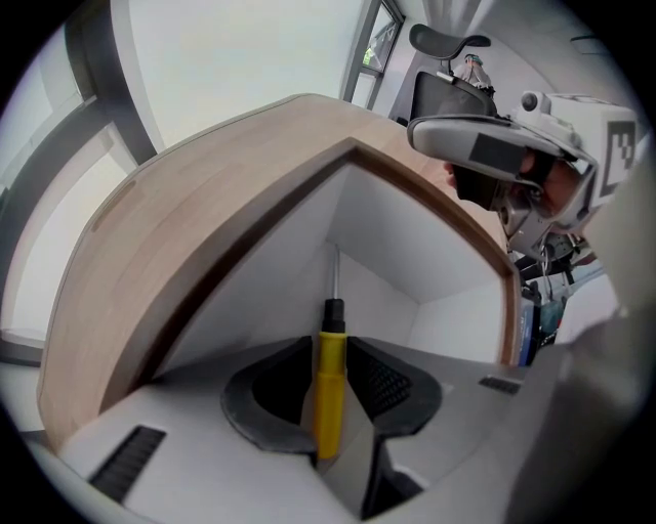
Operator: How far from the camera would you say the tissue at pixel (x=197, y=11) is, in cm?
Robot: I can't tell, because I don't see any tissue.
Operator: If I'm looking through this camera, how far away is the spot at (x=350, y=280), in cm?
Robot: 13.2 cm
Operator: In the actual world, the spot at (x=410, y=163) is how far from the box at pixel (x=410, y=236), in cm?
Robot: 28.2 cm
